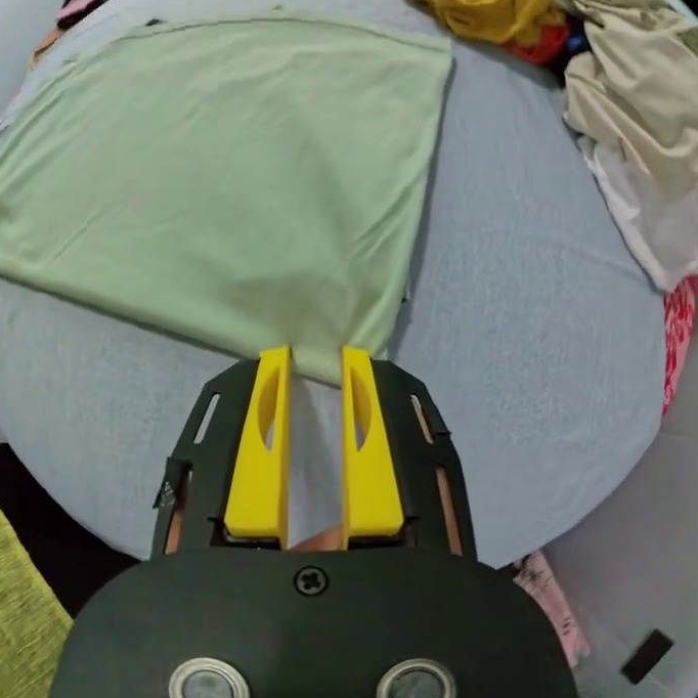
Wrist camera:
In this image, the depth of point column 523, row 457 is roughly 0.22 meters.
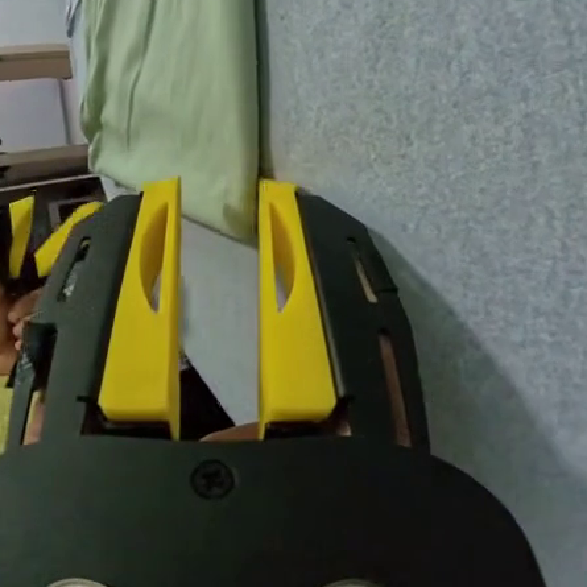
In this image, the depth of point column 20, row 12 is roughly 1.57 meters.
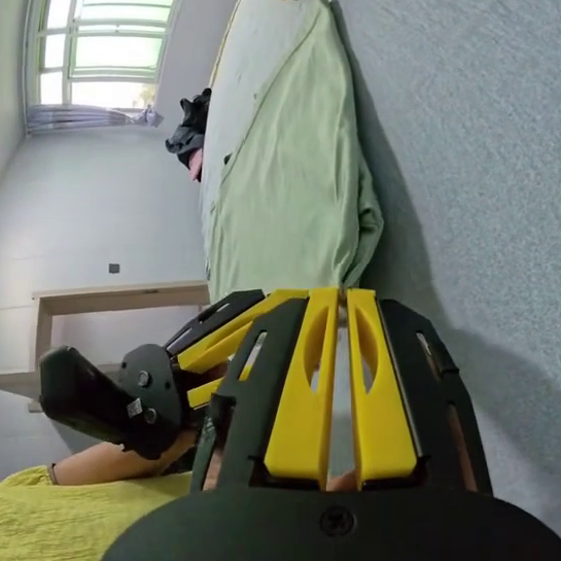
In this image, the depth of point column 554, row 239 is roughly 0.10 meters.
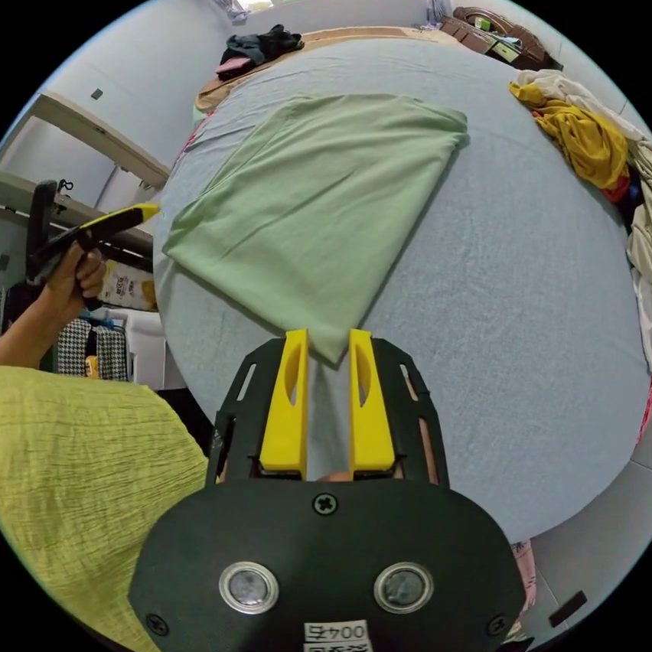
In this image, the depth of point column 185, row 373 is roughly 0.26 meters.
